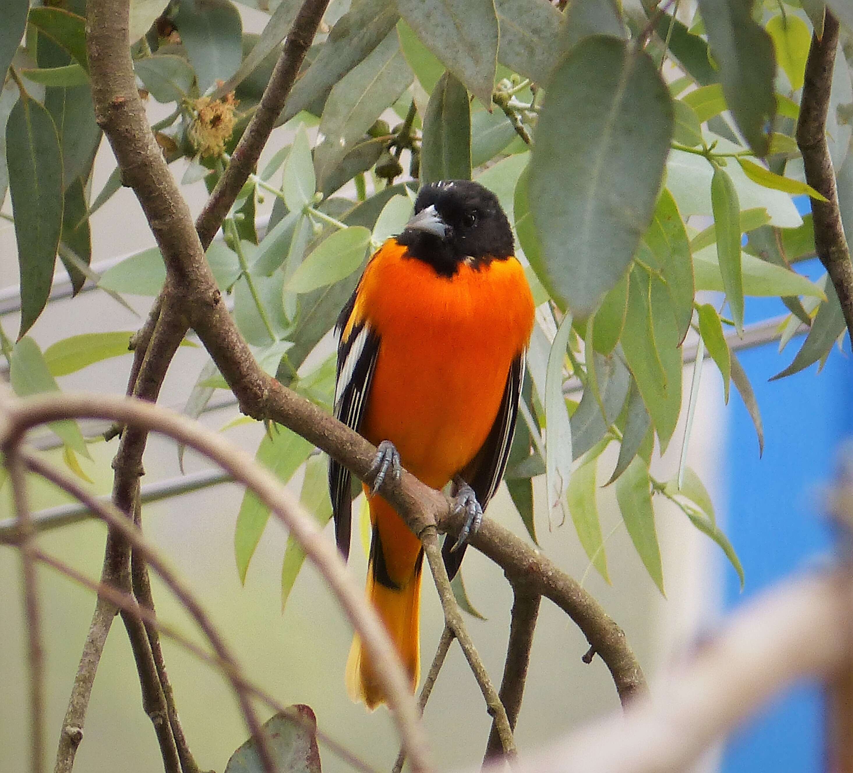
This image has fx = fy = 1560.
Estimate the camera's range to the orange and black bird at (427, 389). In cm, please. Roughly is fine. Write numbers in words.

forty-nine centimetres

Estimate the camera's range to pixel (303, 218). In cm, please. Roughly is fine. Write numbers in words.

forty-four centimetres

Estimate the camera's range to pixel (309, 655). In cm, please. Roughly is fine. Write numbers in words.

seventy centimetres

